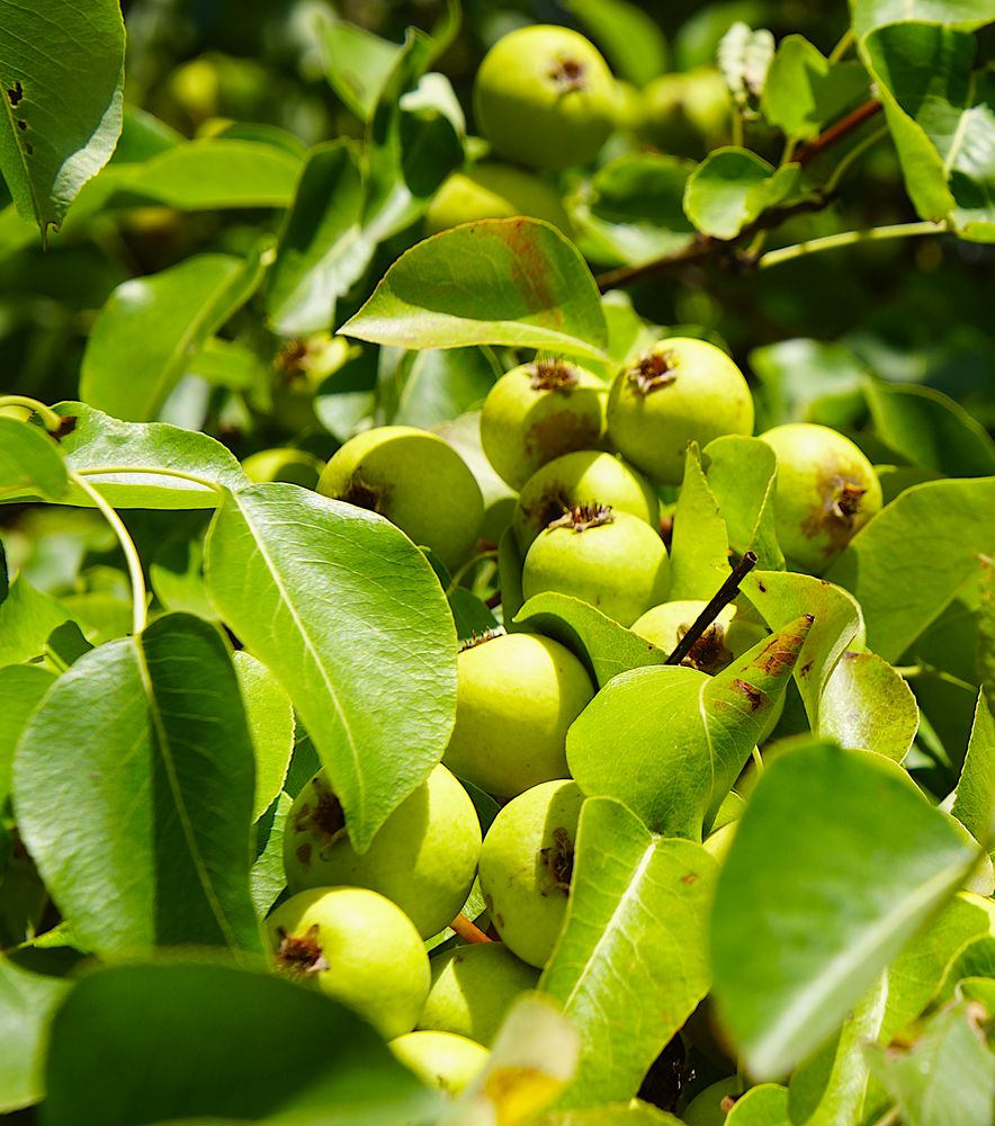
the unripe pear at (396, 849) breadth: 3.2cm
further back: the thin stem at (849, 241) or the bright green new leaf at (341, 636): the thin stem
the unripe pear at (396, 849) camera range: 30.3cm
